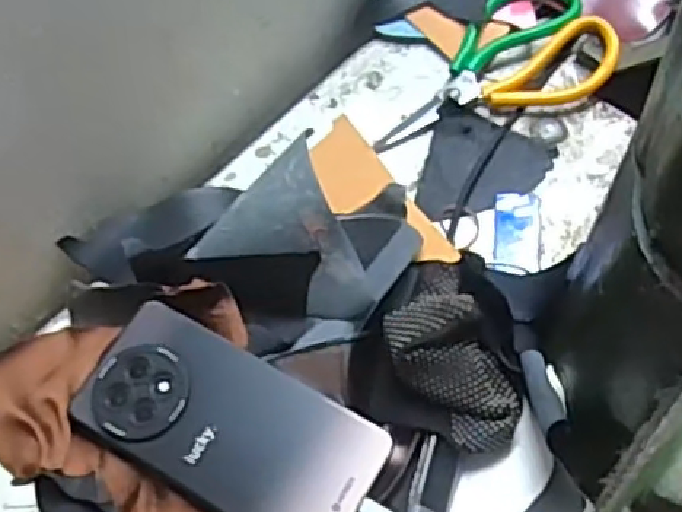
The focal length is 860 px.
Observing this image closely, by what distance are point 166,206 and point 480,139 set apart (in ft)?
0.685

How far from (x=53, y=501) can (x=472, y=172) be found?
1.033 feet

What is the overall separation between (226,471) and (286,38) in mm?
308

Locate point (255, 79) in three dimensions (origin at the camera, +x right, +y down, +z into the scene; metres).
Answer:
(-0.059, -0.122, 0.598)

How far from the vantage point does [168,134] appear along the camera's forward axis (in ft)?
1.803

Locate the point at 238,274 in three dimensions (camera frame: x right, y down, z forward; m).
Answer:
(-0.058, 0.011, 0.486)

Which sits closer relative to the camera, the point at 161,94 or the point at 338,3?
the point at 161,94

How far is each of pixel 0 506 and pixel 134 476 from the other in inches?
2.80

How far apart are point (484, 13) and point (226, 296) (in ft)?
0.906

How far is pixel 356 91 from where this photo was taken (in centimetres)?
59.7

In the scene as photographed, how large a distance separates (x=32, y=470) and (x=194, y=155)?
0.234m

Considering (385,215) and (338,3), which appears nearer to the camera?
(385,215)

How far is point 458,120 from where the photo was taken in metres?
0.571

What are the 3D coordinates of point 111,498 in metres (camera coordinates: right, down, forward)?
(-0.118, 0.125, 0.445)

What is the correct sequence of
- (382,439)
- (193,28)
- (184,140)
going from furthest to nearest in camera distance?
(184,140) > (193,28) > (382,439)

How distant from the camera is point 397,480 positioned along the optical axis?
43.9 centimetres

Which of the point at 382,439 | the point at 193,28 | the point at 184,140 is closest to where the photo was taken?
the point at 382,439

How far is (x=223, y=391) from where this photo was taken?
45.5 centimetres

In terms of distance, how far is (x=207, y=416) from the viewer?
1.476ft

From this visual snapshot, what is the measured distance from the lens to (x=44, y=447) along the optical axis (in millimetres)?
457

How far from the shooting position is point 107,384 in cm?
46.1

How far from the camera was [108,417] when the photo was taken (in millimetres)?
453

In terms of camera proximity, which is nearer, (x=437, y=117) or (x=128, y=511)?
(x=128, y=511)
